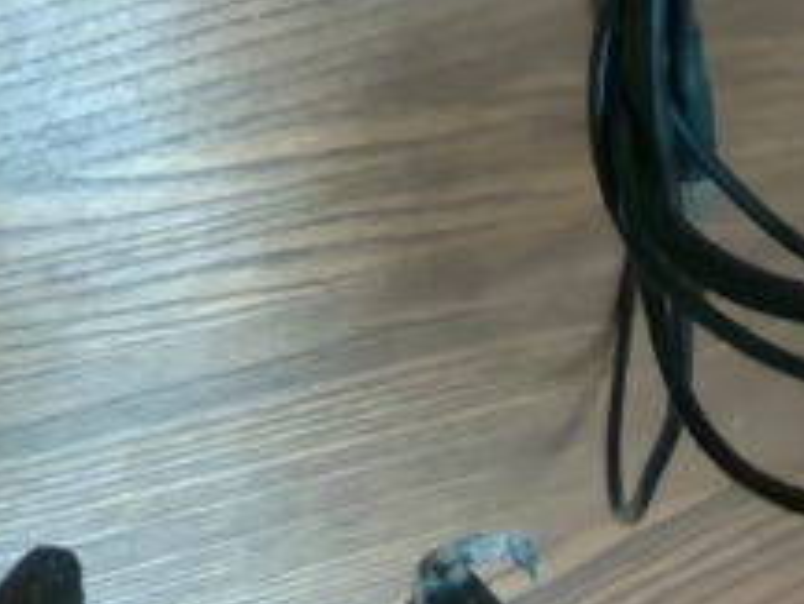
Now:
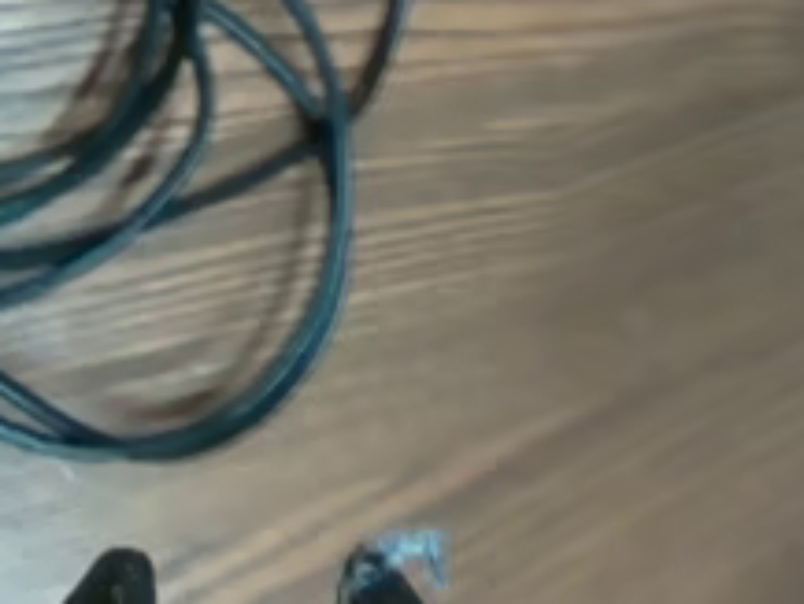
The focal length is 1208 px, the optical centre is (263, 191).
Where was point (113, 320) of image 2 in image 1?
[271, 434]
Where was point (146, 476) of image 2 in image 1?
[303, 555]
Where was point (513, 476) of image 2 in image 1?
[627, 558]
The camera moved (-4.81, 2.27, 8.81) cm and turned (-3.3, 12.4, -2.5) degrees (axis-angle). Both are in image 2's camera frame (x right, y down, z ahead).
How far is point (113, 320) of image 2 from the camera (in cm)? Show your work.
Match in image 1: (271, 434)
Lens distortion: small
Corrected for the turn = (271, 434) rotated by (3.3, -12.4, 2.5) degrees = (-2, 361)
Parallax in x = -2 − 113 = -115 px
Pixels from centre = -2 − 263 = -265 px
Depth = (focal length × move right − pixels from centre × move ahead) ÷ parallax = (1208 × (-4.81) − (-265) × 8.81) ÷ (-115) = (-5810.48 − (-2334.65)) ÷ (-115) = -3475.83 ÷ (-115) = 30.2 cm
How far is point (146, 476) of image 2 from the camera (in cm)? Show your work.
Match in image 1: (303, 555)
Lens distortion: small
Corrected for the turn = (303, 555) rotated by (3.3, -12.4, 2.5) degrees = (26, 481)
Parallax in x = 26 − 146 = -120 px
Pixels from centre = 26 − 263 = -237 px
Depth = (focal length × move right − pixels from centre × move ahead) ÷ parallax = (1208 × (-4.81) − (-237) × 8.81) ÷ (-120) = (-5810.48 − (-2087.97)) ÷ (-120) = -3722.51 ÷ (-120) = 31.0 cm
